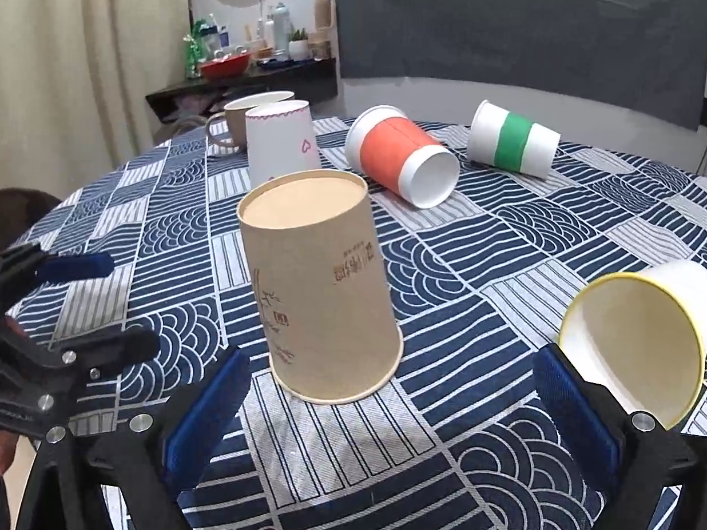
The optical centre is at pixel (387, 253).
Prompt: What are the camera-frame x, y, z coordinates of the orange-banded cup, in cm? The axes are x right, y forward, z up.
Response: [-0.2, 28.9, 8.7]

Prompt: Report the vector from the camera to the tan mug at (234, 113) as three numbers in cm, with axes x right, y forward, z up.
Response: [-19.7, 40.1, 17.8]

